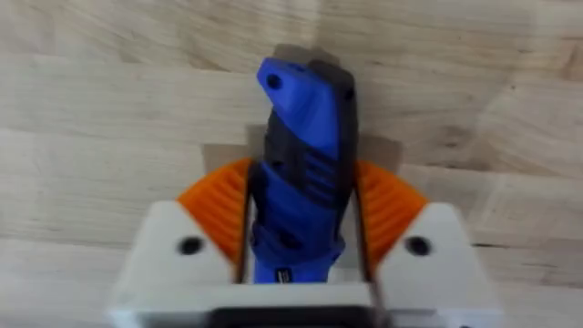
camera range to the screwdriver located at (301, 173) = 0.18 metres.
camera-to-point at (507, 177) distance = 0.21 metres.
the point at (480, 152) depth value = 0.21 metres.
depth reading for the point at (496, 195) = 0.22 metres.
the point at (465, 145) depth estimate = 0.20 metres.
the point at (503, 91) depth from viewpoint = 0.19 metres.
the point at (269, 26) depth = 0.17 metres.
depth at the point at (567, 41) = 0.17 metres.
